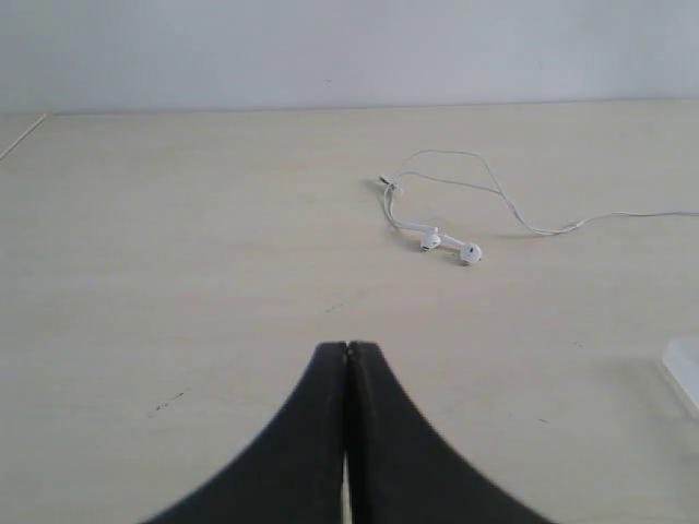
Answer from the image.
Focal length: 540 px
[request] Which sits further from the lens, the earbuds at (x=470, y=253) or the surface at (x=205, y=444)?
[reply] the earbuds at (x=470, y=253)
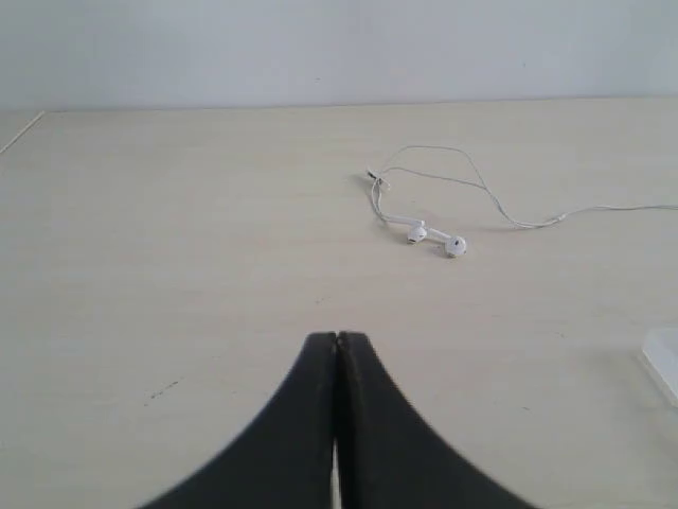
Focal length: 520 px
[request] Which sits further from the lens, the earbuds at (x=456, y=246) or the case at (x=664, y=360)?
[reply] the earbuds
